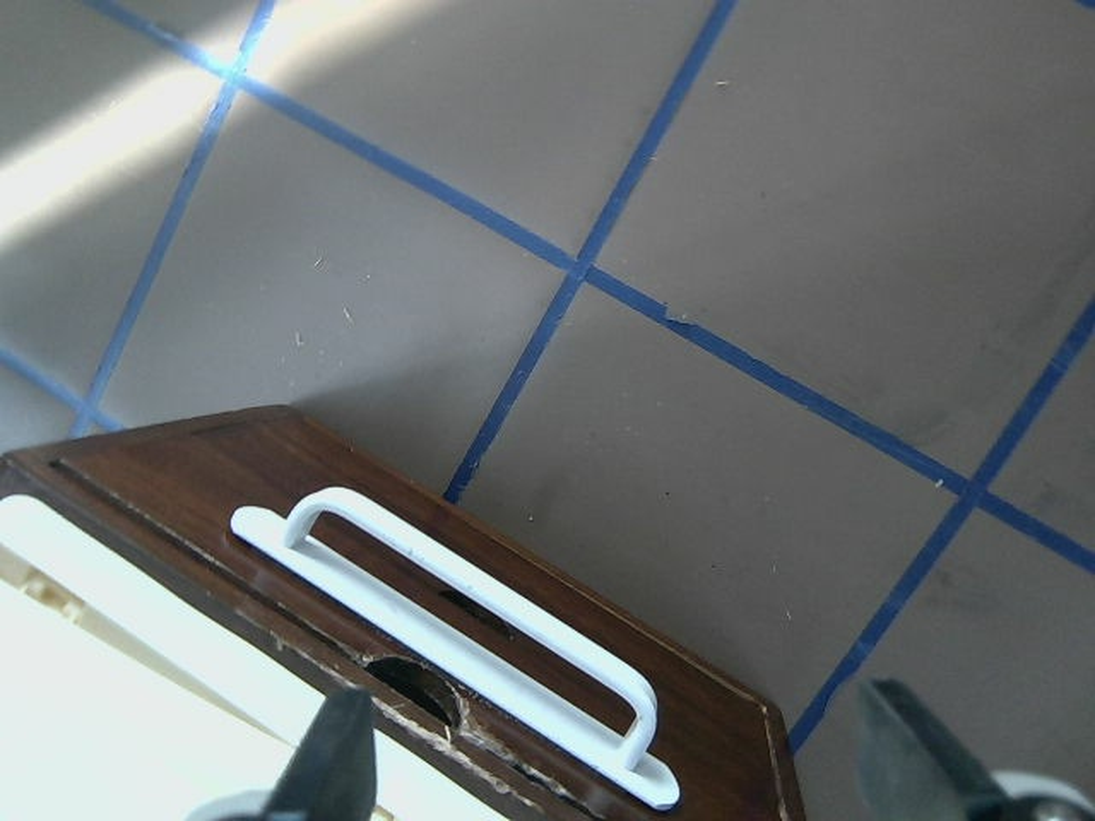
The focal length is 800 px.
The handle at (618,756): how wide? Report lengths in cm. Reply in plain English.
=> The breadth of the handle at (618,756) is about 3.9 cm.
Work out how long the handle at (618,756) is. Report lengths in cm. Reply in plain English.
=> The overall length of the handle at (618,756) works out to 16.3 cm.
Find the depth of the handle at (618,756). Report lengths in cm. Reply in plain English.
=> In camera coordinates, the handle at (618,756) has a depth of 30.0 cm.
